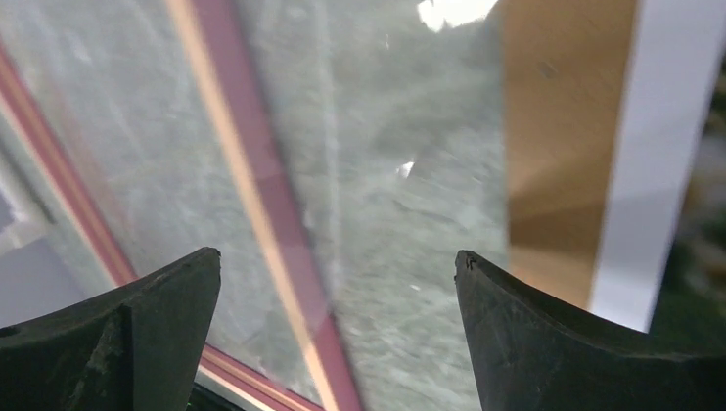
Camera-to-point at (200, 339) range (centimetres)? Don't use digits.
Answer: thirteen centimetres
Please compute the straight-line distance between the point at (339, 194) and the point at (2, 136). Use centimetres. Don't use digits.
Answer: fifty-three centimetres
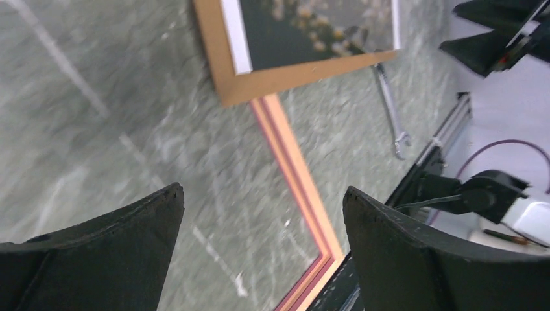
Camera-to-point at (35, 18) range (centimetres)? Don't use digits.
Answer: seventeen centimetres
Please compute the straight-line distance between the point at (35, 18) and the point at (185, 284). Use centimetres. Don't use digits.
Answer: twenty-three centimetres
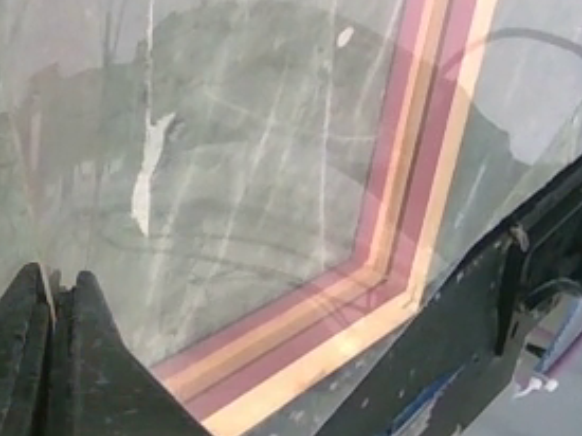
Camera-to-point at (576, 426) range (centimetres)? Don't use digits.
Answer: eighty-three centimetres
Please compute the straight-line distance between the point at (502, 280) and the point at (470, 216). Use centimetres. Don't use digits.
Answer: eight centimetres
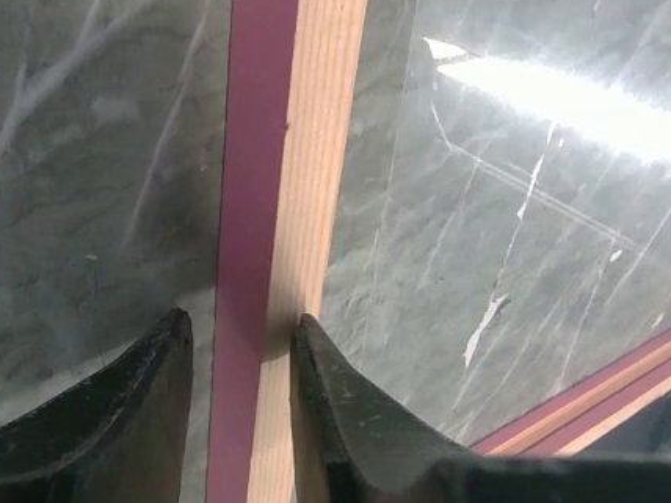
Camera-to-point at (607, 347) range (centimetres)? Don't use digits.
Answer: thirty-six centimetres
Please compute the straight-line distance between the point at (132, 124) and the point at (250, 318). Use centimetres. Don't use digits.
Answer: five centimetres
